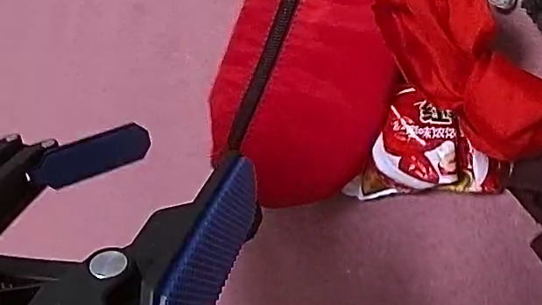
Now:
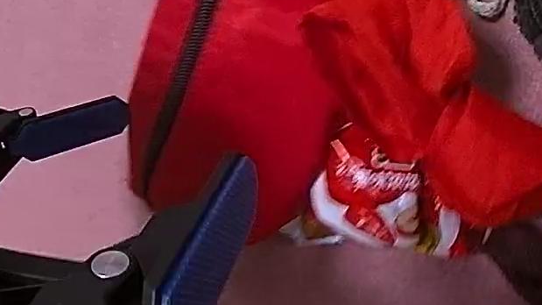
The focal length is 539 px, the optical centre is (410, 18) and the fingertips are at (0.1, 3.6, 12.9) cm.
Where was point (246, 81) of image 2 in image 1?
[320, 63]
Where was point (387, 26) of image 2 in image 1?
[433, 4]
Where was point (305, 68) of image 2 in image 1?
[368, 48]
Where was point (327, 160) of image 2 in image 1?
[385, 121]
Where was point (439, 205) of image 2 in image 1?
[472, 150]
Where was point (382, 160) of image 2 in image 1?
[427, 117]
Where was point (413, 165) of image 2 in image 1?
[451, 116]
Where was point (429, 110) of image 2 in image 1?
[464, 64]
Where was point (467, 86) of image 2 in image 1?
[490, 50]
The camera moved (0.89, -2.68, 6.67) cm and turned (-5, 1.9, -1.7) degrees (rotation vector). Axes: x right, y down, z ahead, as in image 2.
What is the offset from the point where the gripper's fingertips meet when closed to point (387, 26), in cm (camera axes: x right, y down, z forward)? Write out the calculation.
In image 1: (433, 4)
Lens distortion: small
With the camera's turn undone = (433, 4) rotated by (5, -1.9, 1.7) degrees = (416, -43)
Parallax in y = -43 - 26 = -69 px
Pixels from centre = -43 - 18 = -61 px
Depth = (focal length * move down - pixels from centre * move ahead) / parallax = (539 * (-2.68) - (-61) * 6.67) / (-69) = (-1444.52 - (-406.87)) / (-69) = -1037.65 / (-69) = 15.0 cm
Right of the camera = (x - centre x) * depth / focal length = (387 - 410) * 15.0 / 539 = -0.6 cm
Down from the camera = (y - centre y) * depth / focal length = (26 - 18) * 15.0 / 539 = 0.2 cm
From the fingertips = (right, down, depth) - fingertips = (-0.6, 0.2, 15.0) - (0.1, 3.6, 12.9) = (-0.7, -3.4, 2.1) cm
Between the fingers? no
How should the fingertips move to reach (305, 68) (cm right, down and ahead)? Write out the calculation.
In image 1: (368, 48)
Lens distortion: small
With the camera's turn undone = (368, 48) rotated by (5, -1.9, 1.7) degrees = (350, -1)
Parallax in y = -1 - 68 = -69 px
Pixels from centre = -1 - 18 = -19 px
Depth = (focal length * move down - pixels from centre * move ahead) / parallax = (539 * (-2.68) - (-19) * 6.67) / (-69) = (-1444.52 - (-126.73)) / (-69) = -1317.79 / (-69) = 19.1 cm
Right of the camera = (x - centre x) * depth / focal length = (305 - 410) * 19.1 / 539 = -3.7 cm
Down from the camera = (y - centre y) * depth / focal length = (68 - 18) * 19.1 / 539 = 1.8 cm
From the fingertips = (right, down, depth) - fingertips = (-3.7, 1.8, 19.1) - (0.1, 3.6, 12.9) = (-3.8, -1.8, 6.2) cm
Between the fingers? no
